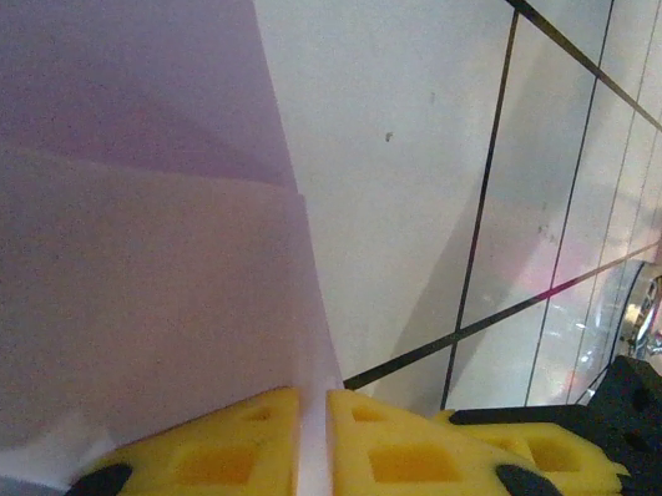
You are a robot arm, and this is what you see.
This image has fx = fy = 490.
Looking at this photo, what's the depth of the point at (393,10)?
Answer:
About 9.7 cm.
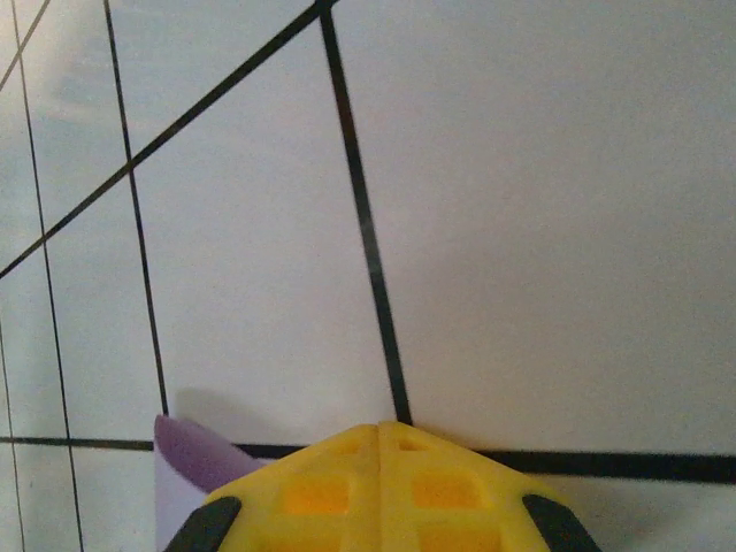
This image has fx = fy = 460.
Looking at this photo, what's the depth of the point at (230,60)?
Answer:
About 12.3 cm.
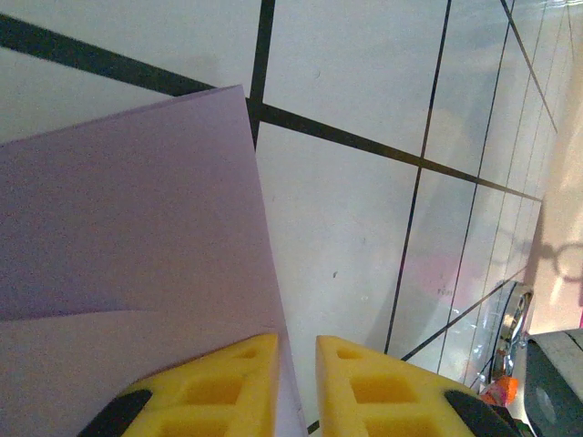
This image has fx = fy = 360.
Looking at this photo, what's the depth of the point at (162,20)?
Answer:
About 6.1 cm.
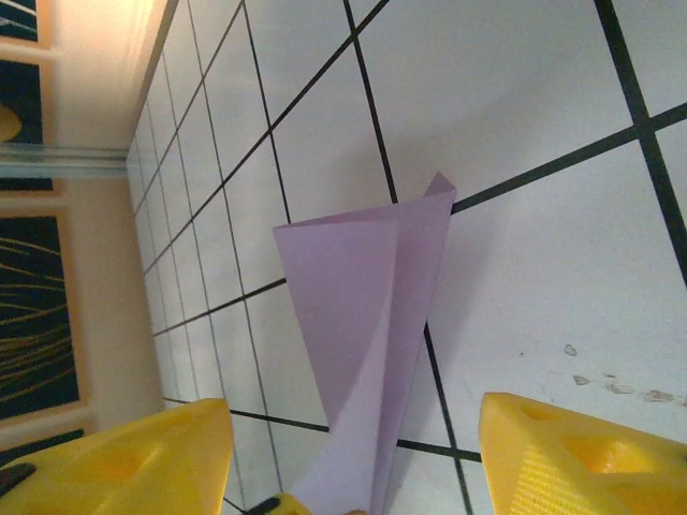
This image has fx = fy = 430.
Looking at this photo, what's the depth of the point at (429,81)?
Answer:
About 17.2 cm.
